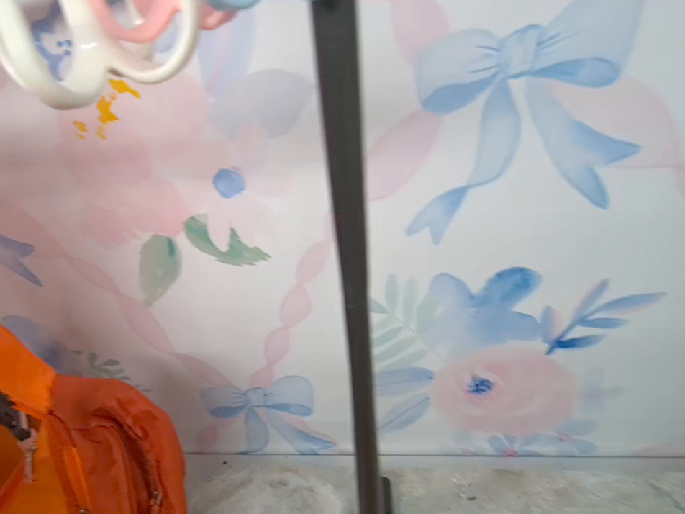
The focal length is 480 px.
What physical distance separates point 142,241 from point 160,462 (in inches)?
8.10

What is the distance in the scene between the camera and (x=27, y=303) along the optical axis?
509 millimetres

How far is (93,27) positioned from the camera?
17.0cm

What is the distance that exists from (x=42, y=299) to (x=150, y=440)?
8.95 inches

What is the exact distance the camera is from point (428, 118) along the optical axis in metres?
0.420

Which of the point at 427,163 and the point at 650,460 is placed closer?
the point at 427,163

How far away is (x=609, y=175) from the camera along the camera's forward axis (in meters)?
0.437

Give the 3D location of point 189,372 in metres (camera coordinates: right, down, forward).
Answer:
(-0.186, 0.130, 0.547)

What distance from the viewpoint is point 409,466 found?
575 mm

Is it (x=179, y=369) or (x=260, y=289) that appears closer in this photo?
(x=260, y=289)

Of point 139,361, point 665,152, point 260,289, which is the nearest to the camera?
point 665,152

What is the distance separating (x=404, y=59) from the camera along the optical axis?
15.80 inches

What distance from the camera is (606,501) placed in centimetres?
52.5

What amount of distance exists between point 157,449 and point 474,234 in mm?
341

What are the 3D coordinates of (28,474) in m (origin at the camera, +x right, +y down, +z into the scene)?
(-0.285, 0.184, 0.381)

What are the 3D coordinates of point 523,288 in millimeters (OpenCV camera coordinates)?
(165, 32, 487)

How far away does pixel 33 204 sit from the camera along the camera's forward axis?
0.457 metres

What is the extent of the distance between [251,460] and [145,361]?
0.184m

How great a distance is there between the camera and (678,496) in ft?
1.723

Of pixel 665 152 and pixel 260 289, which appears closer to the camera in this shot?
pixel 665 152

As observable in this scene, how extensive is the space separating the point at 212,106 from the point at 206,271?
0.152 meters

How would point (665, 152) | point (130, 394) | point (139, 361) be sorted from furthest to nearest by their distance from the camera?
point (139, 361) > point (665, 152) > point (130, 394)

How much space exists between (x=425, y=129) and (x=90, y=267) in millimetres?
358
